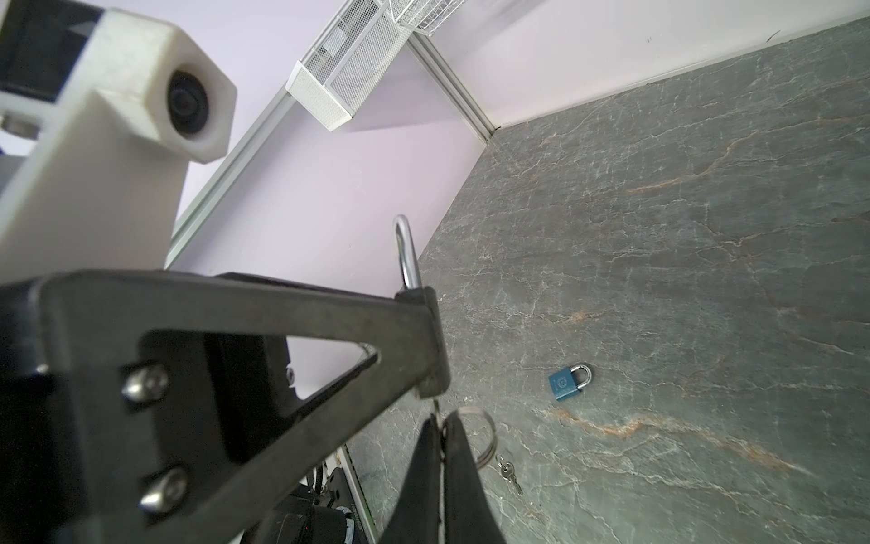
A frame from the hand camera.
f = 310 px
the small blue padlock at pixel x=566, y=388 z-depth (m) = 0.308
the small key at pixel x=505, y=467 left/right of gripper = right
fingertip-to-small blue padlock at pixel x=566, y=388 lateral offset (m; use signs: + is right) = 0.130
Wrist image vertical direction from the gripper's centerline for the small key at pixel x=505, y=467 = down
the small key at pixel x=505, y=467 depth along approach from the jaw tips (m) = 0.132
